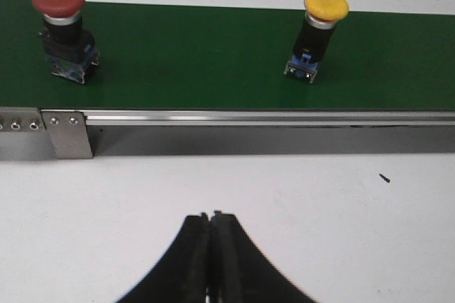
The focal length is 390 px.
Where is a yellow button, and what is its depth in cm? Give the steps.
Pixel: (325, 5)
Edge pixels: (305, 3), (348, 7)
Size in pixels = √((348 − 305)² + (7 − 3)²) = 43 px
True size ≈ 3.5 cm
Distance from the camera = focal length × true size ÷ size in pixels = 390 × 3.5 ÷ 43 = 31.7 cm
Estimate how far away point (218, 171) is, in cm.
39.0
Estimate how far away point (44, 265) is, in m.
0.32
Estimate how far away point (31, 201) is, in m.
0.35
